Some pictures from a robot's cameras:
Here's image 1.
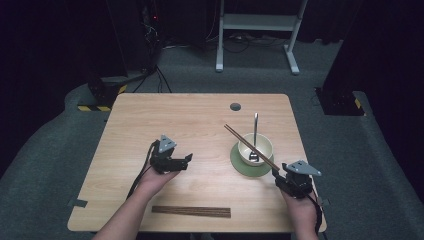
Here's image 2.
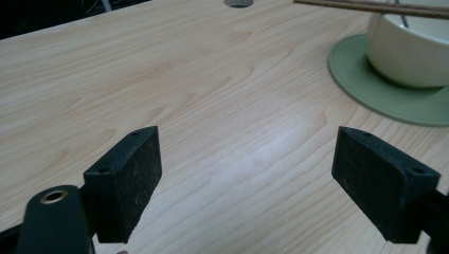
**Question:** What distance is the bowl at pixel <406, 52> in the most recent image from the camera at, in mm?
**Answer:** 205 millimeters

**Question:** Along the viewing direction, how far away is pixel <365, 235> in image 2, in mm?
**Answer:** 161 millimeters

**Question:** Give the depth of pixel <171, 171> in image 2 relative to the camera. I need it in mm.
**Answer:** 191 millimeters

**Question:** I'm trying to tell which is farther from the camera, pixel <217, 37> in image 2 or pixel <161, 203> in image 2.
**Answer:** pixel <217, 37> in image 2

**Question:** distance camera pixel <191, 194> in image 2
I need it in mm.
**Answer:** 179 millimeters

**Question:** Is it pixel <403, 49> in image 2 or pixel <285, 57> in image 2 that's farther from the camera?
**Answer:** pixel <285, 57> in image 2

